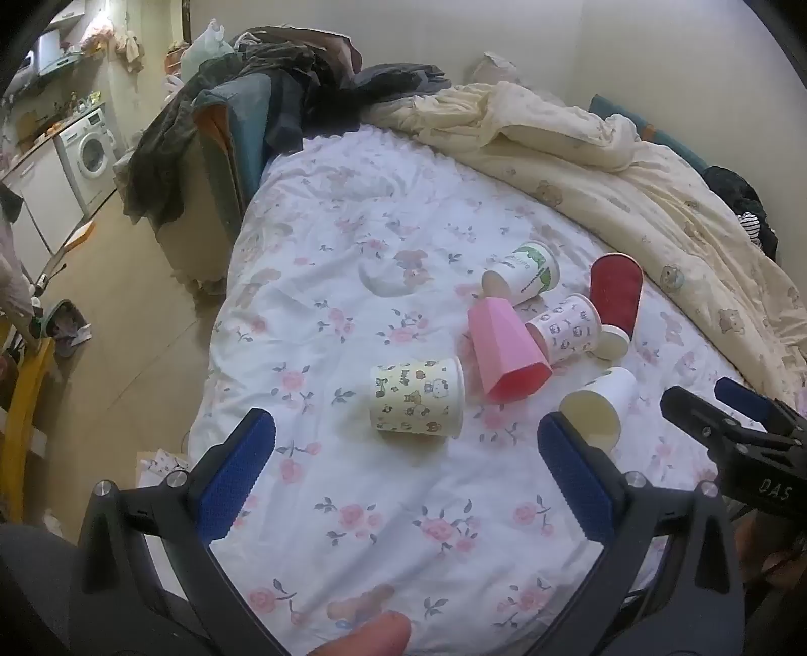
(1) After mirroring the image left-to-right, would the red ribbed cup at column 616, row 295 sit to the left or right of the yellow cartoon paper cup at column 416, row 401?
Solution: left
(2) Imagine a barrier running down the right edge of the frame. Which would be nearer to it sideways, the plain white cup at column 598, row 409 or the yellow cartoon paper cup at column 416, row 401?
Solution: the plain white cup
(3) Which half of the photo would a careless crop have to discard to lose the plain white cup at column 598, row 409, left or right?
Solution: right
